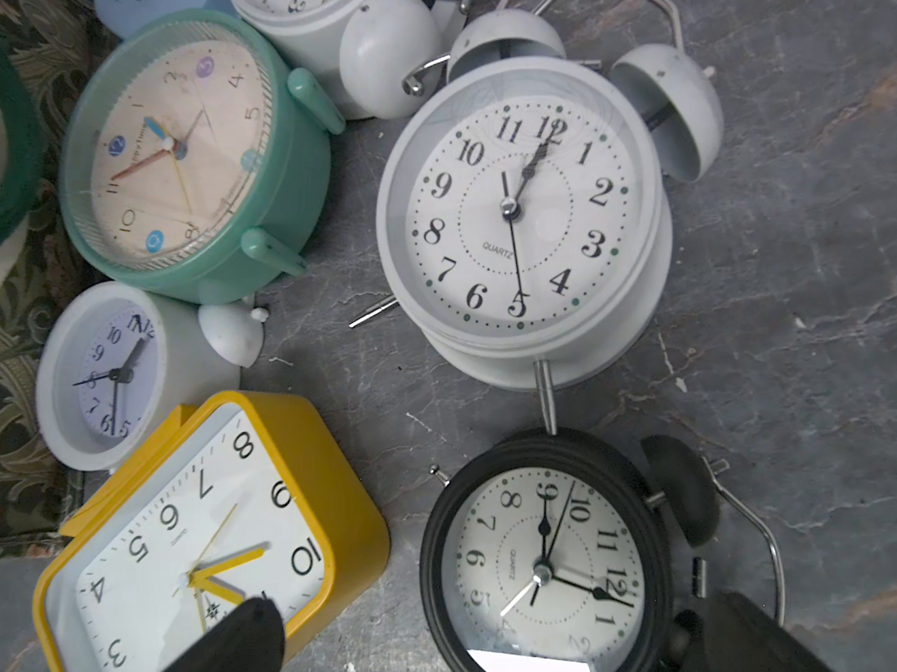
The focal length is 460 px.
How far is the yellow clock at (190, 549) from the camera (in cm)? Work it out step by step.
Physical span ≈ 16.0 cm
Edge pixels: (33, 610), (360, 483)
Span in the image = √((360 - 33)² + (610 - 483)²) = 351 px
Depth = focal length × physical span / span in the image = 460 × 16.0 / 351 = 21.0 cm
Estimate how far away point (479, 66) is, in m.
0.18
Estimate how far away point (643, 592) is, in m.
0.14
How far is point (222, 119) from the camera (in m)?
0.21
